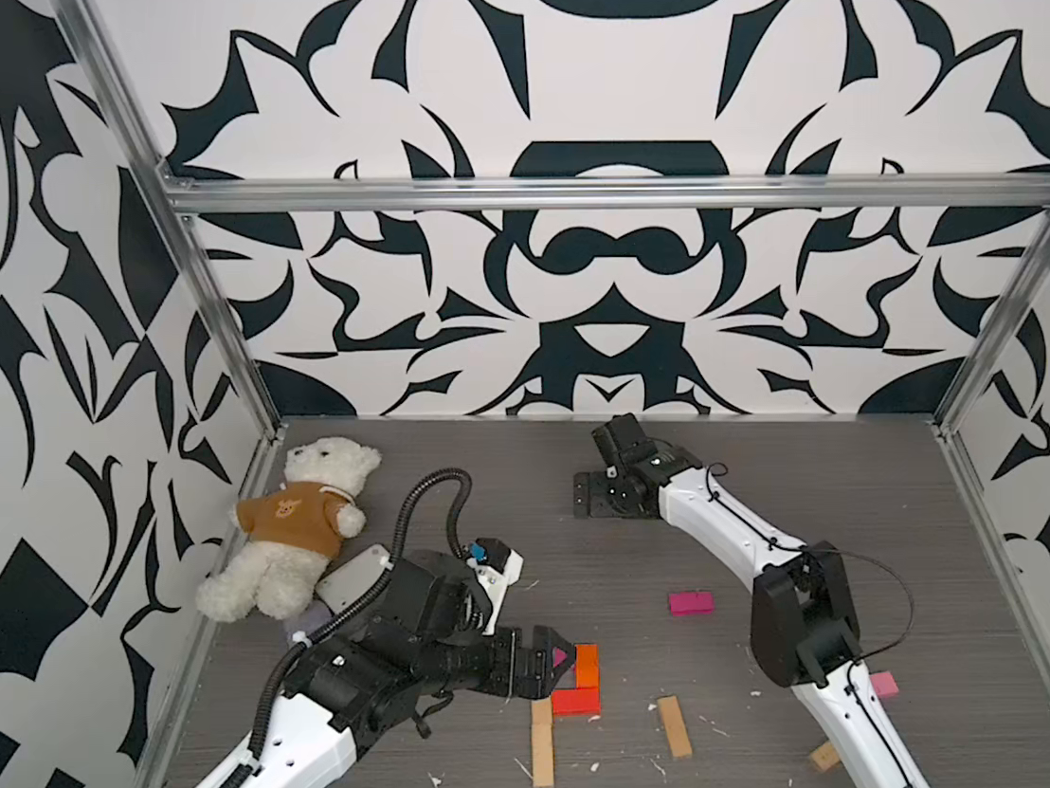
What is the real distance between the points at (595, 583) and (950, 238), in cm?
70.6
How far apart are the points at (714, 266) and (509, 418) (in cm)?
43.3
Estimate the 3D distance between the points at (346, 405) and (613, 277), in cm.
50.9
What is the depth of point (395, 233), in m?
1.004
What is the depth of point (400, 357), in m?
1.178
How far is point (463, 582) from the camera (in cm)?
60.2
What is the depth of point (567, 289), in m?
1.087
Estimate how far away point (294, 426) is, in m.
1.235
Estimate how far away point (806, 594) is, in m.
0.750
